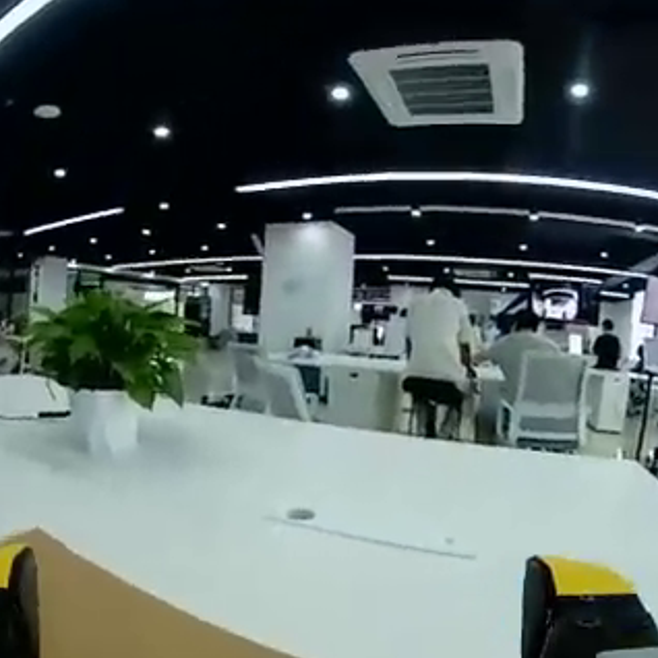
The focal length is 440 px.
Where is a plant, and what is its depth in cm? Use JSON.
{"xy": [104, 344], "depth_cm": 77.2}
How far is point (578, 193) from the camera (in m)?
3.61
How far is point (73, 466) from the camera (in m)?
0.71
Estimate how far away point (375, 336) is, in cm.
570.9
